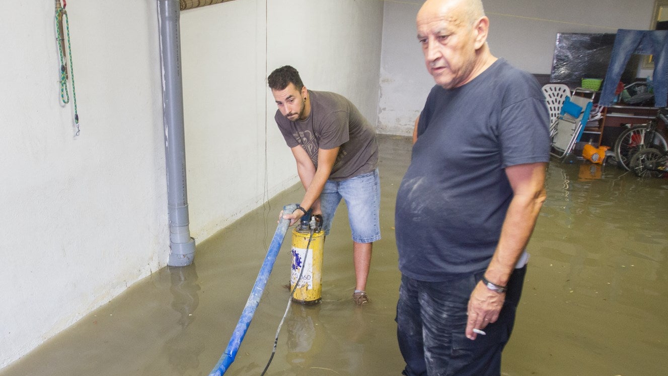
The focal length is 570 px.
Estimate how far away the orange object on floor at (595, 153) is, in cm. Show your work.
Endpoints: (582, 152), (605, 155)
Actual size ≈ 28.3 cm
Size in pixels = √((605 - 582)² + (155 - 152)²) = 23 px
Distance from the camera = focal length × actual size / size in pixels = 570 × 28.3 / 23 = 701.3 cm
